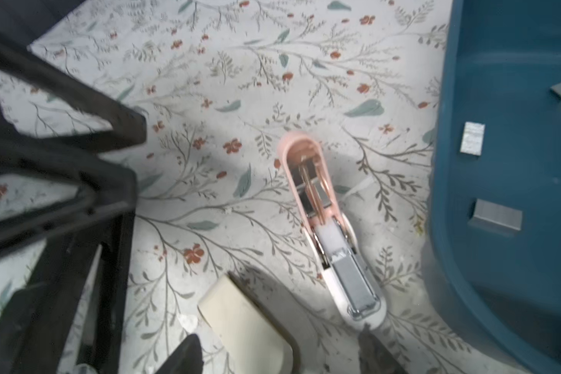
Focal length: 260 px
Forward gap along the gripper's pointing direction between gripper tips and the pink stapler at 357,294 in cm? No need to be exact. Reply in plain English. That'd be 5 cm.
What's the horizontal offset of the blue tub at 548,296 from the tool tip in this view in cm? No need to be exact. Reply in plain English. 14 cm right, more or less.
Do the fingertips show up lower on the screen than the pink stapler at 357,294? Yes.
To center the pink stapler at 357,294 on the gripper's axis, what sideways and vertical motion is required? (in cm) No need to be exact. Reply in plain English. Shift 4 cm right and 2 cm down.
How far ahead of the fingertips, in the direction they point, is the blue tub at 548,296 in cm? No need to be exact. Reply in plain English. It's 4 cm.
